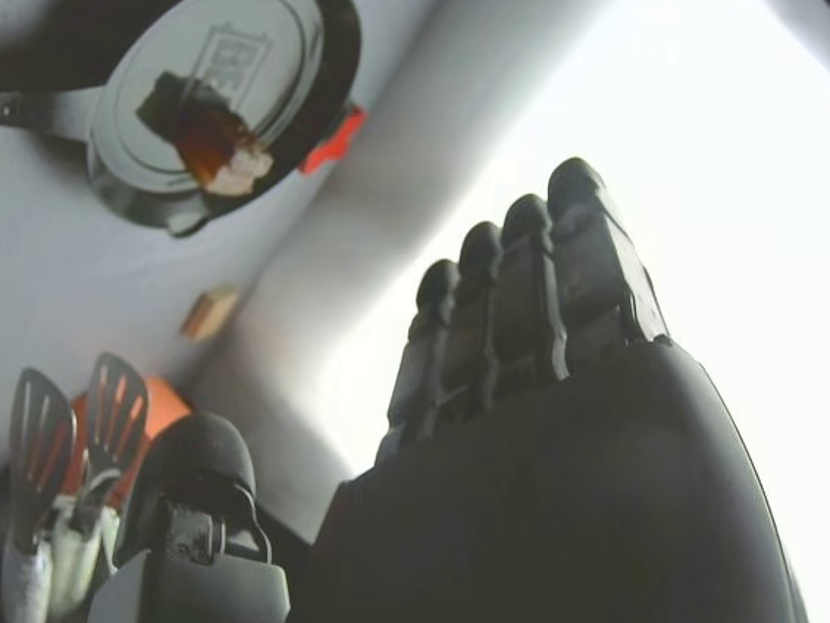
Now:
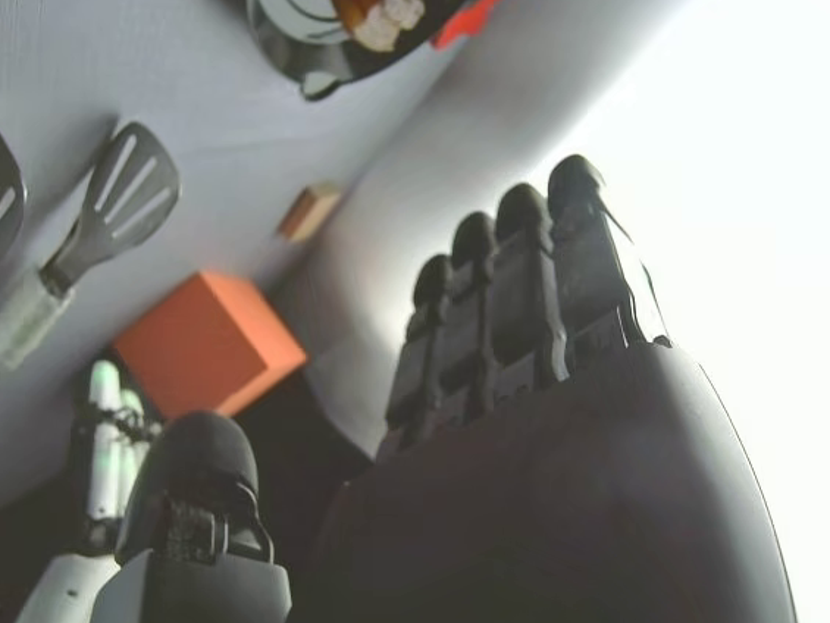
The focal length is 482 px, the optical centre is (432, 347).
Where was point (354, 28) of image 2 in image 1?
[206, 185]
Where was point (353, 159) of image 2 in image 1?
[248, 262]
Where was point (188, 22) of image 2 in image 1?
[45, 199]
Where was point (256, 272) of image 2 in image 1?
[165, 370]
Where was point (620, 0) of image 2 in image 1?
[463, 122]
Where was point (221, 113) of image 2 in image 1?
[94, 256]
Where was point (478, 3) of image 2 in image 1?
[333, 137]
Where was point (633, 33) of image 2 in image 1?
[479, 147]
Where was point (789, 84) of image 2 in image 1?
[614, 181]
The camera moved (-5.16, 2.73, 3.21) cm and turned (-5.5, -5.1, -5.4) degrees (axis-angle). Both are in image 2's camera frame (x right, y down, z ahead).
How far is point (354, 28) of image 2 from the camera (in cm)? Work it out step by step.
Match in image 1: (206, 185)
Lens distortion: small
With the camera's turn undone = (206, 185) rotated by (5.5, 5.1, 5.4) degrees = (267, 120)
Disparity in y = 120 - 28 = 92 px
Pixels from centre = 120 - 347 = -227 px
Depth = (focal length · move down - pixels from centre · move ahead) / disparity = (482 · 2.73 - (-227) · 3.21) / 92 = (1315.86 - (-728.67)) / 92 = 2044.53 / 92 = 22.2 cm
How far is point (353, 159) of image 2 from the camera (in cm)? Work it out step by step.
Match in image 1: (248, 262)
Lens distortion: small
With the camera's turn undone = (248, 262) rotated by (5.5, 5.1, 5.4) degrees = (303, 202)
Disparity in x = 303 - 353 = -50 px
Pixels from centre = 303 - 432 = -129 px
Depth = (focal length · move right - pixels from centre · move ahead) / disparity = (482 · (-5.16) - (-129) · 3.21) / (-50) = (-2487.12 - (-414.09)) / (-50) = -2073.03 / (-50) = 41.5 cm
